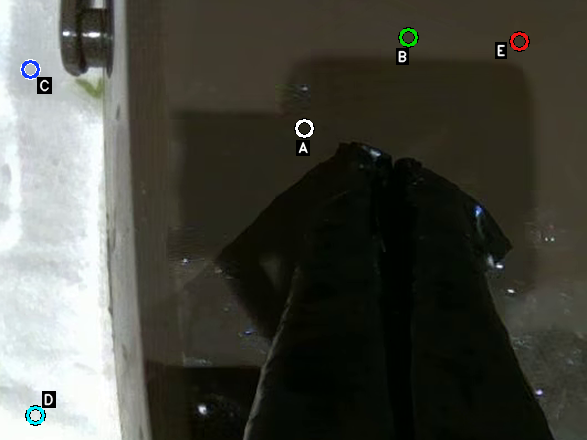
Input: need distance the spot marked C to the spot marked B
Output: 8 inches
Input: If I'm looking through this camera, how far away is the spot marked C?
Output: 13 inches
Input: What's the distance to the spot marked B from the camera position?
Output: 7 inches
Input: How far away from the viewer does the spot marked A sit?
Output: 7 inches
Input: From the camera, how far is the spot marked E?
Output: 8 inches
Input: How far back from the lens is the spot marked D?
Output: 12 inches
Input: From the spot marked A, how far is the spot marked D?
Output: 8 inches
